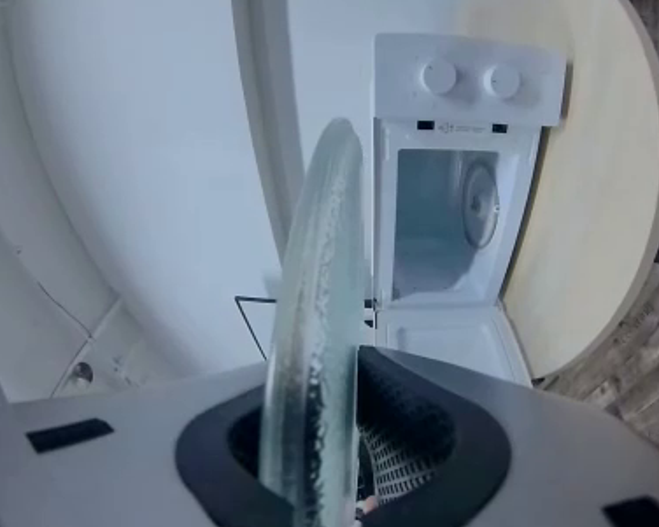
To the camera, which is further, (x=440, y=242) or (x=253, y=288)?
(x=253, y=288)

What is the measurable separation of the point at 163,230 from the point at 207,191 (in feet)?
1.492

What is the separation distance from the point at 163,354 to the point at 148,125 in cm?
250.2

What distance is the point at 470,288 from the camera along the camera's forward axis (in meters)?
0.479

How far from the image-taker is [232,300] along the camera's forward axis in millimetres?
1684

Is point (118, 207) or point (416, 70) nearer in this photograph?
point (416, 70)

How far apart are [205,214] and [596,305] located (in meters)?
1.395

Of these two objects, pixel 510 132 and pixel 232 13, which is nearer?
pixel 510 132

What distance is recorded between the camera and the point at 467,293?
1.535 ft

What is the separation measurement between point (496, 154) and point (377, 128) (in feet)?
0.721

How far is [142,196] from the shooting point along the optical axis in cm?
123.4

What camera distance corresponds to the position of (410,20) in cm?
63.7

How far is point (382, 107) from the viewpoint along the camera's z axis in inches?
10.07

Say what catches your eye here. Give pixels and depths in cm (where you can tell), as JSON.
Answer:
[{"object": "plate", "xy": [321, 361]}, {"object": "empty microwave", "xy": [458, 203], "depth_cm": 56.1}]

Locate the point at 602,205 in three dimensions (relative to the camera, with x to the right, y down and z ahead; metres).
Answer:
(0.293, -0.053, 0.195)

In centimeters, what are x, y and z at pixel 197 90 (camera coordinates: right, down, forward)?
(-52.1, -63.6, 83.1)

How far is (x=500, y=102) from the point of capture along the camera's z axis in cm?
22.5

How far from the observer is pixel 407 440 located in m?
0.082
